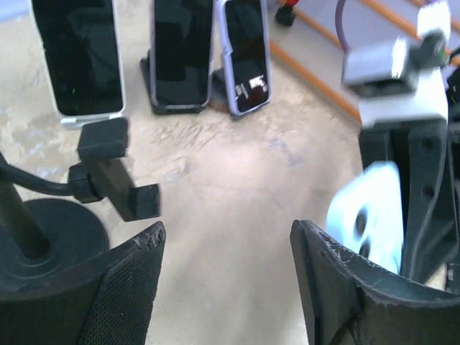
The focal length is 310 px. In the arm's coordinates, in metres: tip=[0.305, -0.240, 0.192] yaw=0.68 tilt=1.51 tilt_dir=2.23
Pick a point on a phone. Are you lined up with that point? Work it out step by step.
Phone: pixel (245, 28)
Where the gripper would land if lowered vertically: (191, 320)
Gap right in the image ≈ 0.017 m
Gap up in the image ≈ 0.322 m
Image right, in the arm's axes = (cos(yaw), sin(yaw)) = (cos(0.68), sin(0.68)) = (0.778, 0.629)
Image up, in the arm's axes = (-sin(yaw), cos(yaw)) = (-0.629, 0.778)
Move = gap right × image right + gap up × image up = 0.017 × (0.778, 0.629) + 0.322 × (-0.629, 0.778) = (-0.189, 0.261) m
New position = tip + move = (0.305, -0.240) + (-0.189, 0.261) = (0.116, 0.021) m
Distance to move = √((-0.189)² + 0.261²) = 0.322 m
Lined up (within 0.02 m)? 0.322 ≥ 0.02, so no
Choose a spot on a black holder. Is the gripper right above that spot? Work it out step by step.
Black holder: pixel (42, 235)
Where the gripper would land if lowered vertically: (191, 320)
Gap right in the image ≈ -0.134 m
Gap up in the image ≈ 0.047 m
Image right, in the arm's axes = (cos(yaw), sin(yaw)) = (cos(0.68), sin(0.68)) = (0.778, 0.629)
Image up, in the arm's axes = (-sin(yaw), cos(yaw)) = (-0.629, 0.778)
Move = gap right × image right + gap up × image up = -0.134 × (0.778, 0.629) + 0.047 × (-0.629, 0.778) = (-0.134, -0.048) m
New position = tip + move = (0.305, -0.240) + (-0.134, -0.048) = (0.171, -0.288) m
Distance to move = √((-0.134)² + (-0.048)²) = 0.142 m
Lined up (within 0.02 m)? 0.142 ≥ 0.02, so no
